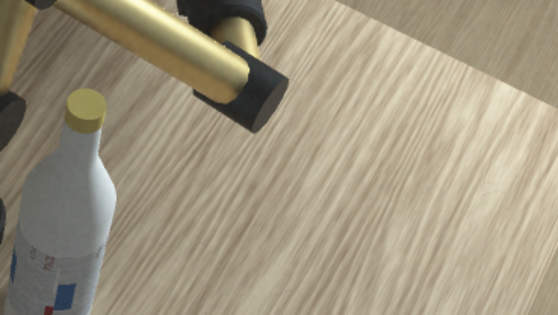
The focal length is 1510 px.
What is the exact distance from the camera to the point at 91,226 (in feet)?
3.904

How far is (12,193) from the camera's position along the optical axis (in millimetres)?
1423

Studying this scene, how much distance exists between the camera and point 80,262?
1224 millimetres

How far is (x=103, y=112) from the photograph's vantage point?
1.118 m

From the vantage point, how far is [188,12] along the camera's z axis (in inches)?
56.69
